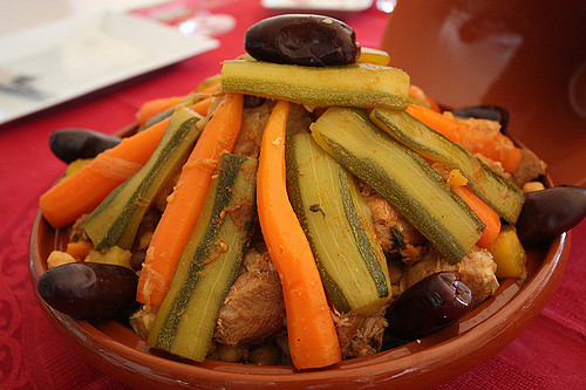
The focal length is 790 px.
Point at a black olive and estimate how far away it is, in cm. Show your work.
Location: (302, 41)
Endpoints: (244, 38), (359, 45)
Apparent size = √((359 − 244)² + (45 − 38)²) = 115 px
Physical size ≈ 5.3 cm
Distance = focal length × physical size ÷ apparent size = 790 × 5.3 ÷ 115 = 36.4 cm
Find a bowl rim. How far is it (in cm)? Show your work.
Location: (339, 374)
Endpoints: (76, 346), (545, 303)
Apparent size = √((545 − 76)² + (346 − 303)²) = 471 px
Physical size ≈ 19.0 cm
Distance = focal length × physical size ÷ apparent size = 790 × 19.0 ÷ 471 = 31.9 cm
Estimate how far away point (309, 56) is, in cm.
36.6
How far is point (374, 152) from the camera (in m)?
0.358
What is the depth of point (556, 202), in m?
0.367
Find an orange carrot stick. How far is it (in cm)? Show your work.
Location: (292, 255)
Endpoints: (276, 105), (318, 365)
Apparent size = √((318 − 276)² + (365 − 105)²) = 263 px
Physical size ≈ 11.0 cm
Distance = focal length × physical size ÷ apparent size = 790 × 11.0 ÷ 263 = 33.0 cm
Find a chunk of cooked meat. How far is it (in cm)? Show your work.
Location: (252, 303)
Endpoints: (236, 344), (267, 252)
Apparent size = √((267 − 236)² + (344 − 252)²) = 97 px
Physical size ≈ 4.2 cm
Distance = focal length × physical size ÷ apparent size = 790 × 4.2 ÷ 97 = 34.2 cm
